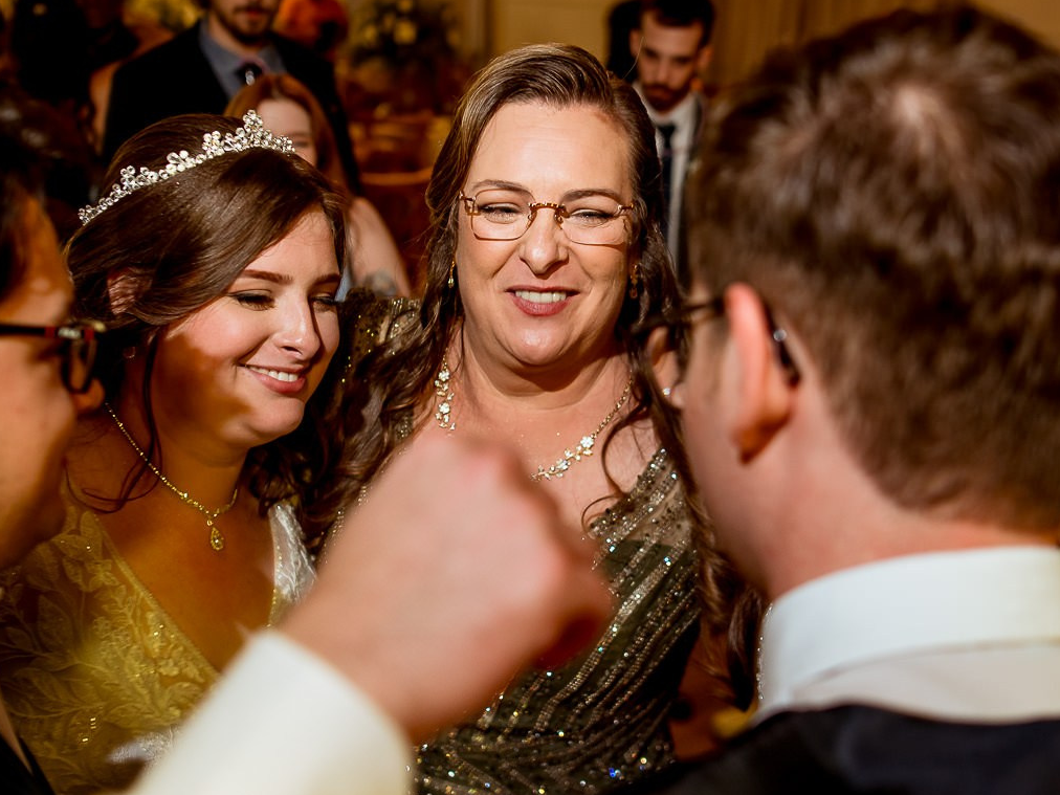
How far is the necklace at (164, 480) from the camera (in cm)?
105.0
